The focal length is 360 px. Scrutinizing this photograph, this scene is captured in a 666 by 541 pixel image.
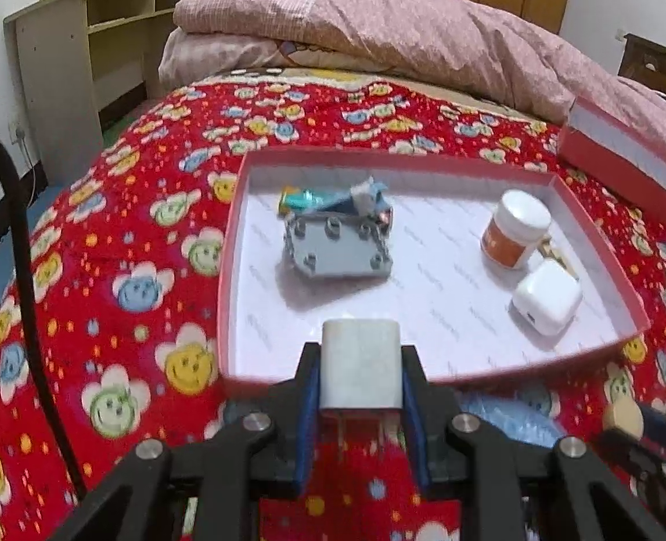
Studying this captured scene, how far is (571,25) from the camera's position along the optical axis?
6.342 feet

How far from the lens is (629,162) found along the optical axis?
336 millimetres

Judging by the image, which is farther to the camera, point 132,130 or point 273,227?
point 132,130

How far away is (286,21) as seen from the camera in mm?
579

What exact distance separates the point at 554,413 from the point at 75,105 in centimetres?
143.8

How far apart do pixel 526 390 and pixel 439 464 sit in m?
0.147

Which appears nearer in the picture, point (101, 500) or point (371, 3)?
point (101, 500)

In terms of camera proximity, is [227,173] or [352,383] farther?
[227,173]

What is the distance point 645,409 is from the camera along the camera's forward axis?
0.142 meters

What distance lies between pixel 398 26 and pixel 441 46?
0.100 meters

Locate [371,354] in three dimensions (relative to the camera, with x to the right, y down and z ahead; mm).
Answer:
(11, 25, 104)

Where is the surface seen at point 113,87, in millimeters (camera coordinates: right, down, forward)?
(-1158, -930, 1411)

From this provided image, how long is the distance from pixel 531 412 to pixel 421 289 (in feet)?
0.333

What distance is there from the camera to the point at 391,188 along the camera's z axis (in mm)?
279

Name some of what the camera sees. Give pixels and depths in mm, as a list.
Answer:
- folded pink quilt (371, 24): 605 mm
- orange label (504, 248): 226 mm
- red tray (229, 273): 184 mm
- grey studded plate (339, 253): 215 mm
- white plug adapter (362, 352): 104 mm
- white case (548, 299): 197 mm

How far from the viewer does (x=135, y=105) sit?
172.9cm

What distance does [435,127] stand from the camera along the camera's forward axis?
0.423 m

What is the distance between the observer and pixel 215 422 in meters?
0.157
